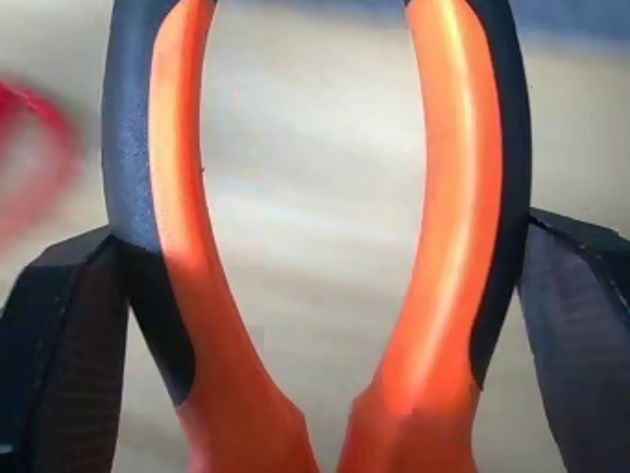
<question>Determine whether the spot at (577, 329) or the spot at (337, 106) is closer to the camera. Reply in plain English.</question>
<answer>the spot at (577, 329)</answer>
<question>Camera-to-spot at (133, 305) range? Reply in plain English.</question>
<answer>It's 8.9 cm away.</answer>
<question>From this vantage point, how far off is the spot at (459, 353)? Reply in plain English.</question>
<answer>It's 8.9 cm away.</answer>
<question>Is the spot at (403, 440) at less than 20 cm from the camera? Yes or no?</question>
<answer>yes</answer>
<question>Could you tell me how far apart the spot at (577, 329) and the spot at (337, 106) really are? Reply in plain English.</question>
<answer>It's about 20.3 cm.</answer>
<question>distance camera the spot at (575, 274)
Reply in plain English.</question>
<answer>8.4 cm or so.</answer>
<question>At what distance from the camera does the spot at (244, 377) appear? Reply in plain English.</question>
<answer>The depth is 8.9 cm.</answer>
